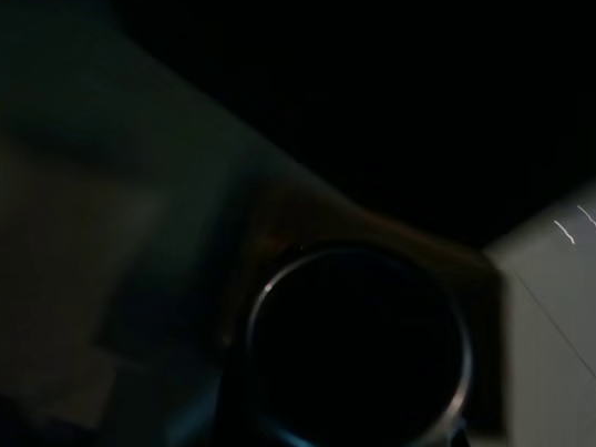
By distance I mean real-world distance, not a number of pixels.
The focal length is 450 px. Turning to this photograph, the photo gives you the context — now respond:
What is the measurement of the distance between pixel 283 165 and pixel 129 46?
0.426 m

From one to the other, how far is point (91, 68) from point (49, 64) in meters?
0.082

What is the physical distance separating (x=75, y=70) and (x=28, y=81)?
0.302ft

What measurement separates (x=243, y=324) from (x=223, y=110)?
2.987ft

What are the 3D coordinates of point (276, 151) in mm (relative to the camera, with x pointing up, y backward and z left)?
(154, -939, 46)

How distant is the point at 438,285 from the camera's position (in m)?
0.087

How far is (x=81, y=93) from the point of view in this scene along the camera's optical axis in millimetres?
867

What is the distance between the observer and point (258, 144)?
92.3cm

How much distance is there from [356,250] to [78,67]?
0.979 metres

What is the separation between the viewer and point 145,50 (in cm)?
94.8

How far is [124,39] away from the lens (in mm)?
948

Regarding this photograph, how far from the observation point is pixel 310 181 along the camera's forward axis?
92.8 centimetres

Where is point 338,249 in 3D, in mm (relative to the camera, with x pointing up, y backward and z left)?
(-5, -85, -8)

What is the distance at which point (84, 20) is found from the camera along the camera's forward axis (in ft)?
3.094

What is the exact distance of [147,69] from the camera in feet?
3.034

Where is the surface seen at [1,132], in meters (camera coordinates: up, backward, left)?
(0.175, -0.835, 0.571)

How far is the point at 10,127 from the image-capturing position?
839mm
